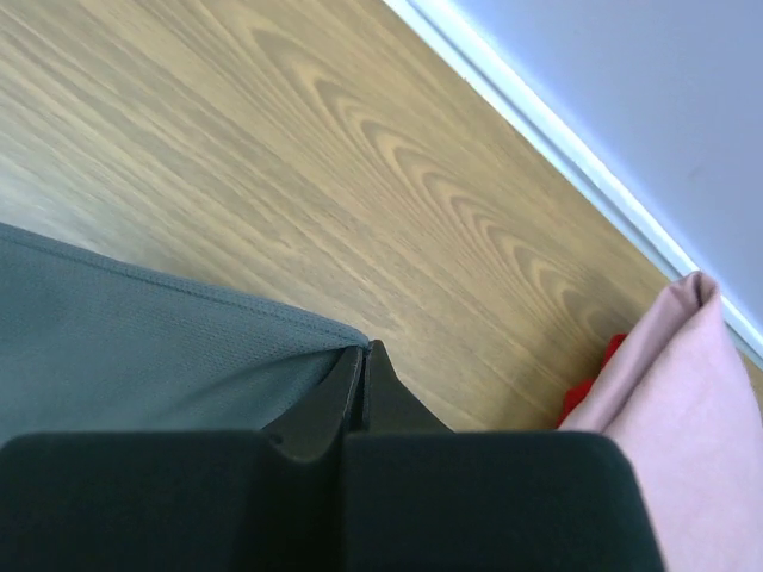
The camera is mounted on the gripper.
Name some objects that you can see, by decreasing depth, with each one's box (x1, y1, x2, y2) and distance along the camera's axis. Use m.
1. red cloth: [557, 334, 627, 428], 0.264 m
2. pink cloth: [560, 273, 763, 572], 0.211 m

